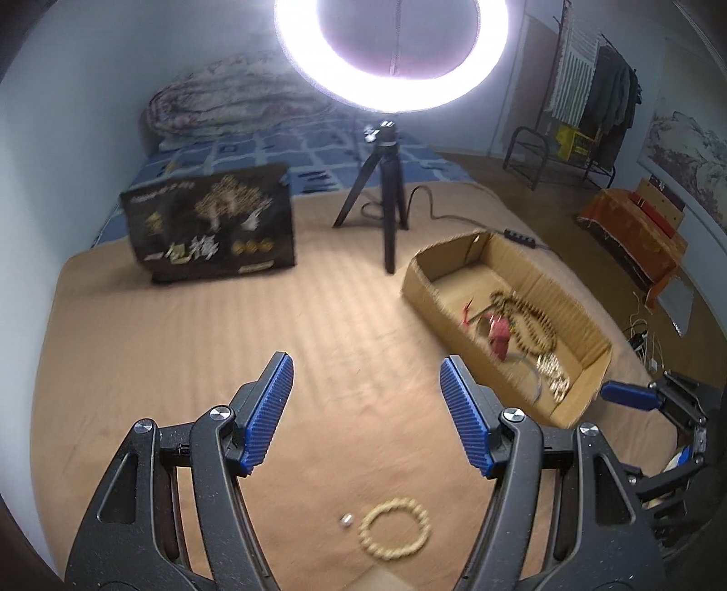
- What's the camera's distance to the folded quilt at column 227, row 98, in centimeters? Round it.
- The depth is 73 cm.
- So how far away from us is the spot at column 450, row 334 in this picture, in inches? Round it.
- The spot at column 450, row 334 sits about 11 in away.
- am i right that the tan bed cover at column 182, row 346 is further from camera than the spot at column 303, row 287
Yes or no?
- No.
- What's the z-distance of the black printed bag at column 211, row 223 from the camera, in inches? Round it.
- Estimated at 12 in.
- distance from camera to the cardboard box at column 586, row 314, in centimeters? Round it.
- 28 cm, roughly.
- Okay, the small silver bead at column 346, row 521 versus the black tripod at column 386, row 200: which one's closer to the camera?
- The small silver bead is closer.
